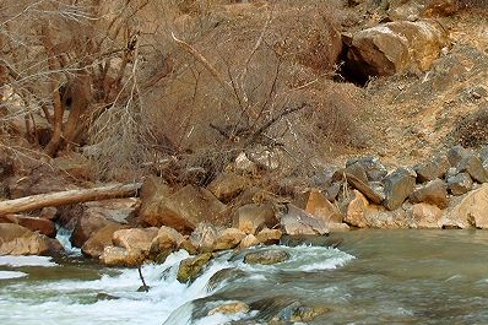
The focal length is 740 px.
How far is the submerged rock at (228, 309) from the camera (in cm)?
542.2
